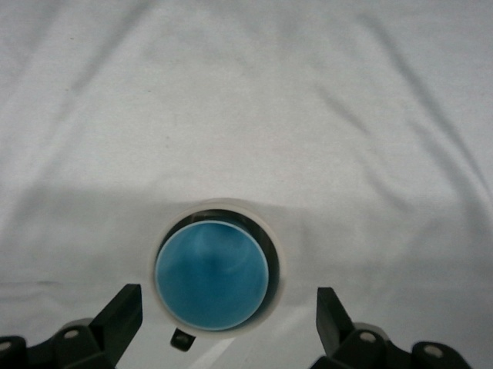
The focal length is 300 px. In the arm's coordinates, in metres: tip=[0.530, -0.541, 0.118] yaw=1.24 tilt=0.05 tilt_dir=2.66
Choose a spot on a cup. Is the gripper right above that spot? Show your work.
Cup: pixel (212, 303)
Spot straight below the gripper: (236, 255)
Gap right in the picture ≈ -0.015 m
Gap up in the picture ≈ -0.020 m
Picture right, in the arm's axes = (cos(yaw), sin(yaw)) = (cos(1.24), sin(1.24)) = (0.325, 0.946)
Picture up, in the arm's axes = (-sin(yaw), cos(yaw)) = (-0.946, 0.325)
Move = gap right · picture right + gap up · picture up = -0.015 · (0.325, 0.946) + (-0.020) · (-0.946, 0.325) = (0.014, -0.021) m
New position = tip + move = (0.530, -0.541) + (0.014, -0.021) = (0.544, -0.562) m
Length of the move = √(0.014² + (-0.021)²) = 0.025 m
Lined up (within 0.02 m)? 0.025 ≥ 0.02, so no
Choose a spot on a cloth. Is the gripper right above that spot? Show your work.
Cloth: pixel (337, 114)
Spot straight below the gripper: (236, 255)
Gap right in the picture ≈ 0.096 m
Gap up in the picture ≈ 0.124 m
Picture right, in the arm's axes = (cos(yaw), sin(yaw)) = (cos(1.24), sin(1.24)) = (0.325, 0.946)
Picture up, in the arm's axes = (-sin(yaw), cos(yaw)) = (-0.946, 0.325)
Move = gap right · picture right + gap up · picture up = 0.096 · (0.325, 0.946) + 0.124 · (-0.946, 0.325) = (-0.086, 0.131) m
New position = tip + move = (0.530, -0.541) + (-0.086, 0.131) = (0.444, -0.410) m
Length of the move = √((-0.086)² + 0.131²) = 0.157 m
Lined up (within 0.02 m)? 0.157 ≥ 0.02, so no
